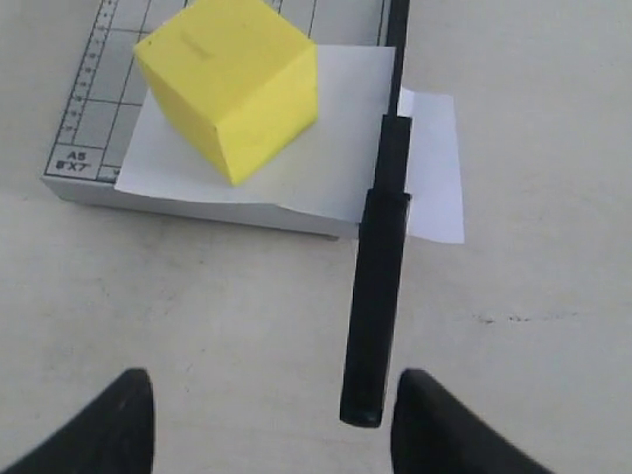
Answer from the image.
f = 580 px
Is the yellow cube to the gripper's left or to its right? Use a full sentence. In this image, the yellow cube sits on the gripper's left.
Tell me the sideways distance I'd have to cover to line up with the paper at pixel 320,178. A rough figure will do. Use a full sentence. Relative to the jaws, the side-to-side position of the paper at pixel 320,178 is 3 centimetres to the right.
From the fingertips, how far forward (along the gripper axis) is the yellow cube? A rough figure will do. Use a full sentence. Along where the gripper points, the separation between its tips and the yellow cube is 17 centimetres.
How far forward along the gripper's axis does the paper at pixel 320,178 sit relative to the gripper's fingertips? A rough figure will do. Use a full sentence. The forward offset of the paper at pixel 320,178 from the gripper's fingertips along the approach axis is 19 centimetres.
Vertically, in the gripper's view, how far is the yellow cube from the jaws' center line? A rough figure will do. Use a full sentence. In the end effector frame, the vertical misalignment between the approach axis and the yellow cube is 6 centimetres up.
